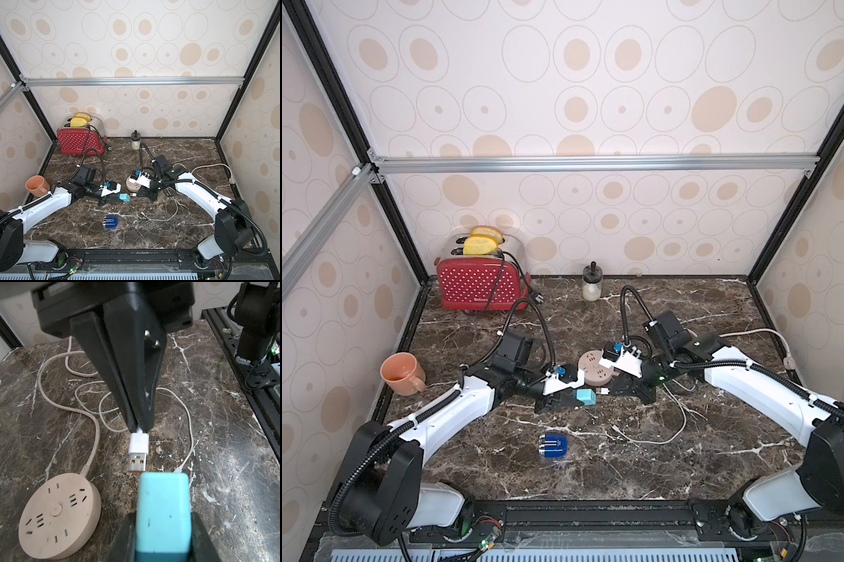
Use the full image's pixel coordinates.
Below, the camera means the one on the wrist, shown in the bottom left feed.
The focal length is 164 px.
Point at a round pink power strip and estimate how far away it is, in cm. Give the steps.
Position in the image: (59, 515)
Edge pixels: (33, 494), (85, 543)
Span in the image = √((85 − 33)² + (543 − 494)²) = 71 px
Physical span ≈ 10.4 cm
Distance from the camera = focal length × physical span / span in the image = 164 × 10.4 / 71 = 24.0 cm
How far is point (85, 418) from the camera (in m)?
0.36
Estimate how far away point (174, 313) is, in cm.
12.7
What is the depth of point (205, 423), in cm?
31.6
